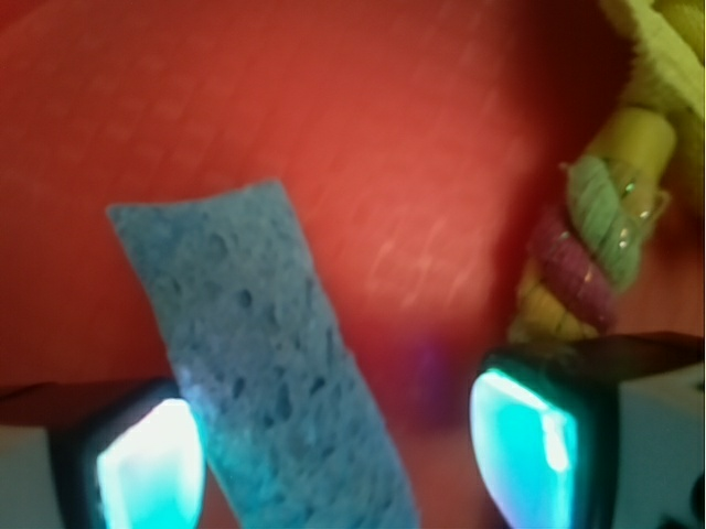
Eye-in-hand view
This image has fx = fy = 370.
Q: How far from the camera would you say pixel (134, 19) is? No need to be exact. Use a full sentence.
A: The camera depth at pixel (134, 19) is 75 mm.
